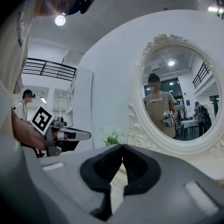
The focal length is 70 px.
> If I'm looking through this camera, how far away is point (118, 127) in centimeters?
Around 54.9 centimeters.
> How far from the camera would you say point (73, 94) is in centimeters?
Its depth is about 105.6 centimeters.
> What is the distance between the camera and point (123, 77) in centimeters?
I'd say 52.2 centimeters.
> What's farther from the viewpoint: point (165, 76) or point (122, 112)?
It's point (122, 112).
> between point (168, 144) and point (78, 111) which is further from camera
Point (78, 111), I'd say.
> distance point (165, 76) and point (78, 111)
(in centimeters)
Looks like 97.9 centimeters.
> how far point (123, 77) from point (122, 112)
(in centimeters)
I get 29.7 centimeters.
